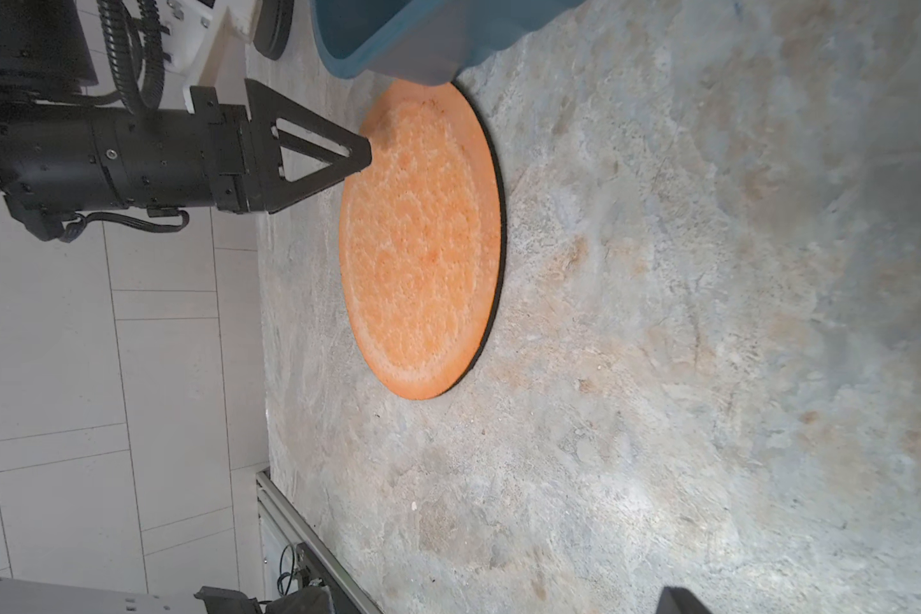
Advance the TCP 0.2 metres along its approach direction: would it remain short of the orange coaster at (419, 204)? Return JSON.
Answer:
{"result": true}
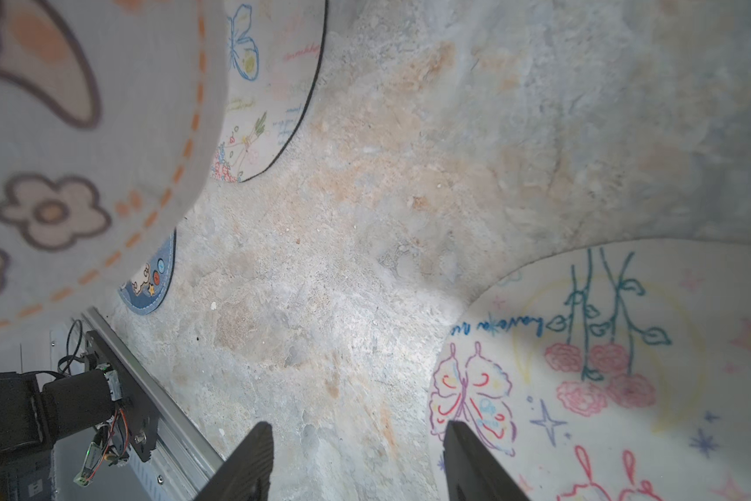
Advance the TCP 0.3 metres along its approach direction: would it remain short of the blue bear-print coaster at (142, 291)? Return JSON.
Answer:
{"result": false}
